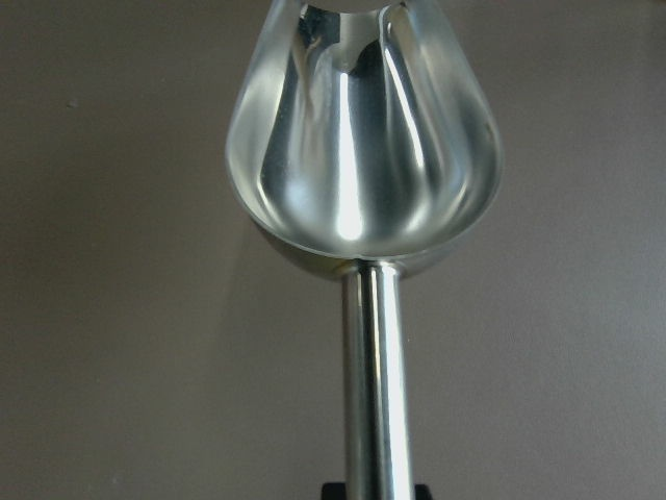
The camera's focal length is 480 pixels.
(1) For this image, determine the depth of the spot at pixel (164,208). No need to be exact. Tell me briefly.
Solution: Maybe 29 centimetres.
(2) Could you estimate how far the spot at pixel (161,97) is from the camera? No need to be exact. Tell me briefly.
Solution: Roughly 30 centimetres from the viewpoint.
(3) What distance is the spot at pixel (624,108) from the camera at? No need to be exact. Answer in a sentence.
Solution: The spot at pixel (624,108) sits about 29 centimetres away.
